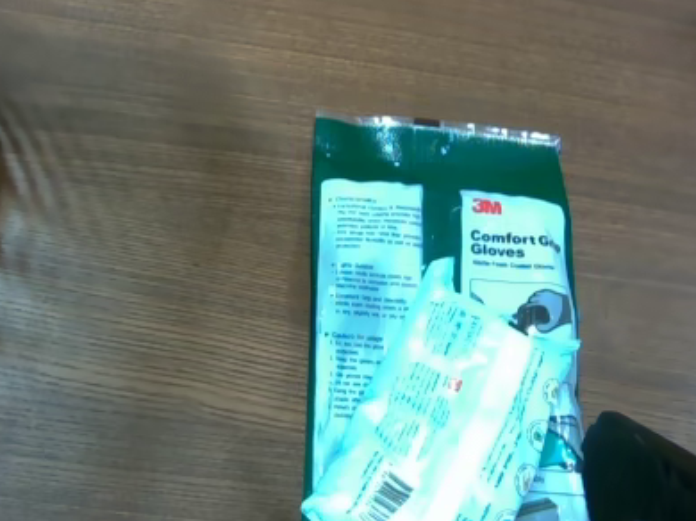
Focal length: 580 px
Input: Operator check: the barcode left or right of TCP?
Output: Right.
Input: Where does the package at (436, 455) sit laterally compared with the fingertips? No need to be exact.
Output: Right 6 cm.
Input: Moving forward 4 cm along where it's aimed, does the hand stay short of the package at (436, 455)?
Output: Yes.
